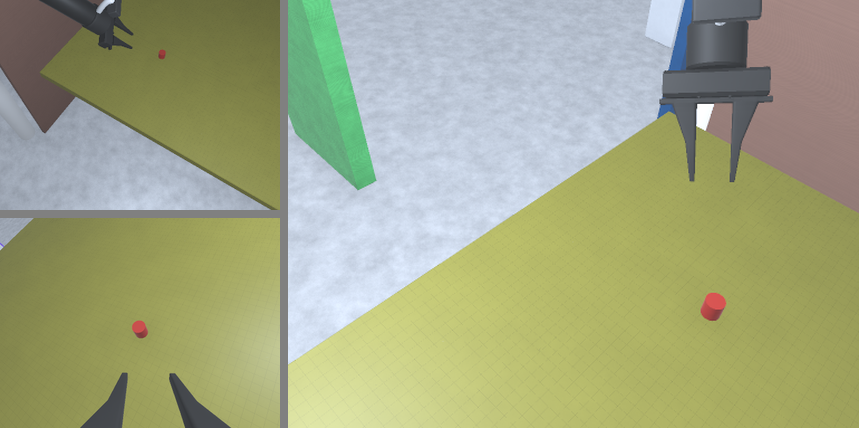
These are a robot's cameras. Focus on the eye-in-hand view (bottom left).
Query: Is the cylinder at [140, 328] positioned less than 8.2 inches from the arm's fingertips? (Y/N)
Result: Y.
